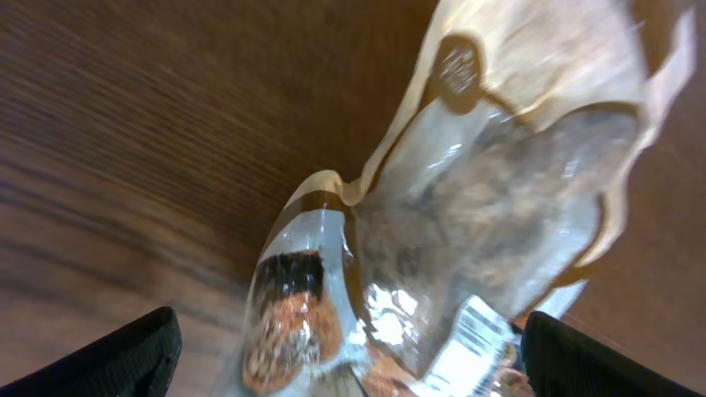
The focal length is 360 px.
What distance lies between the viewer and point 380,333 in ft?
0.417

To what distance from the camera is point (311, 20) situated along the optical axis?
11.3 cm

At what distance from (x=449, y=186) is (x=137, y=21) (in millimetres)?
110

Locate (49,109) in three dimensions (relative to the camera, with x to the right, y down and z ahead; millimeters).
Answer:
(-76, -22, 90)

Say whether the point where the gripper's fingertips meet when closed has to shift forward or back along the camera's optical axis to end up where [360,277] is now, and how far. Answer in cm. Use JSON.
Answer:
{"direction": "forward", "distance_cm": 2.7}

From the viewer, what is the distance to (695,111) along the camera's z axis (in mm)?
209

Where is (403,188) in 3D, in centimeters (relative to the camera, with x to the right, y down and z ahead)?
(1.9, -0.3, 12.5)

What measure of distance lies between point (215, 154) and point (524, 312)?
147mm

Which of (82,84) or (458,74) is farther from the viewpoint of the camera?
(458,74)

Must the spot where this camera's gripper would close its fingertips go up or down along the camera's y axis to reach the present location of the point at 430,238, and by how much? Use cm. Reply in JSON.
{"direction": "up", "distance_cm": 1.9}

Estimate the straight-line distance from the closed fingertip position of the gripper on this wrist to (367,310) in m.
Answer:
0.031

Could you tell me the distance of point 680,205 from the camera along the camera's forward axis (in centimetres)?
21.8

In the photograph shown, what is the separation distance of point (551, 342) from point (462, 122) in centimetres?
7.7

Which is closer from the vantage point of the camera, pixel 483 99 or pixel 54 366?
pixel 54 366

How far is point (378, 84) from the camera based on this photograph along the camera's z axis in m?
0.125

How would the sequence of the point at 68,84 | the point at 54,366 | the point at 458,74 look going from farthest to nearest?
the point at 458,74
the point at 68,84
the point at 54,366

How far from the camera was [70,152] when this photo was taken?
9.3cm

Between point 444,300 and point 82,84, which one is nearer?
point 82,84

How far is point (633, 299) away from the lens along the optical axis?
0.213m

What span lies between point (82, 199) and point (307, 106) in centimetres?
6.9

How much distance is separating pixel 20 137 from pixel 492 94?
14.4 cm

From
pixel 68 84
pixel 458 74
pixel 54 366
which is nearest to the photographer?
pixel 54 366

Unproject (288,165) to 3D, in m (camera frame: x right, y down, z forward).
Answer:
(-0.020, -0.010, 0.116)

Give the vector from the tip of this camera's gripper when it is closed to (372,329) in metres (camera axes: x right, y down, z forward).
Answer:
(0.008, 0.012, 0.031)

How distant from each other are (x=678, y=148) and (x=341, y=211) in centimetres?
21.9

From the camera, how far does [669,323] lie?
9.23 inches

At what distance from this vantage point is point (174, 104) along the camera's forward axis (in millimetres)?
101
